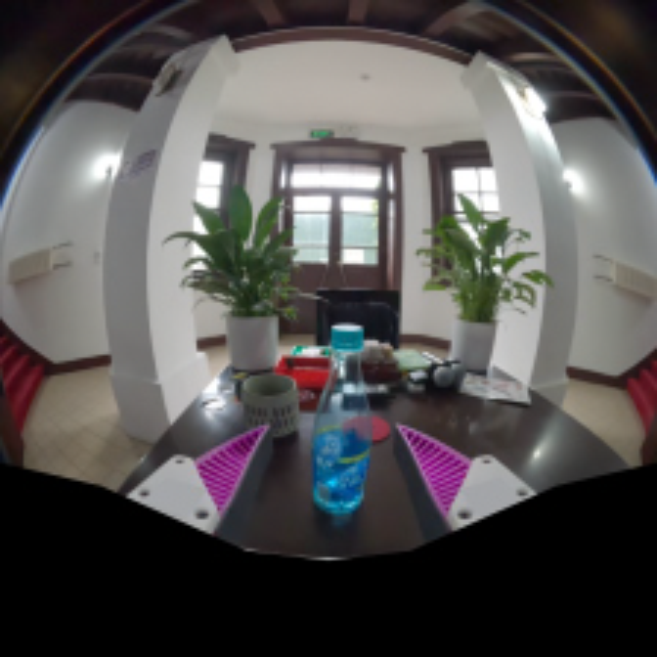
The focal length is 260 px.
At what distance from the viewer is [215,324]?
136.05 inches

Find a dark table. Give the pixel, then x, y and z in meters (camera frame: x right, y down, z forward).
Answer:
[294,505], at (-0.045, 0.229, 0.266)

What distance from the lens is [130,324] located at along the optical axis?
1.059 m

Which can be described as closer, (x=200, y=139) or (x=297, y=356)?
(x=297, y=356)

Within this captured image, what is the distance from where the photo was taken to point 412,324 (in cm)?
366.9

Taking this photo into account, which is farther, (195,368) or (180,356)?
(195,368)

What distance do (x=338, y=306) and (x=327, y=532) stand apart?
1052 mm

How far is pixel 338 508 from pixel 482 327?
0.682 m

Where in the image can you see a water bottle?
[341, 435]

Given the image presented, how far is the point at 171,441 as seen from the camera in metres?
0.356

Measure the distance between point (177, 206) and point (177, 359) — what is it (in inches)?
35.77

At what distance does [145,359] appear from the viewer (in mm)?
1101

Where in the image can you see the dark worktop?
[500,441]

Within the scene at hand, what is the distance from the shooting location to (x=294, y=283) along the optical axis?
3965 mm

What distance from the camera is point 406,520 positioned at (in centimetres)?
23.5

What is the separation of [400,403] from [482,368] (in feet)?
1.242

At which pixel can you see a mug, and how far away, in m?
(271, 400), 0.391 m

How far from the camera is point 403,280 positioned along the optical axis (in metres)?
3.539

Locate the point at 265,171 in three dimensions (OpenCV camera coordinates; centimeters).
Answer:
(-96.7, -232.5, 323.5)

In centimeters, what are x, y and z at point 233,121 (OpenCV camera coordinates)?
(-152.4, -322.8, 278.5)
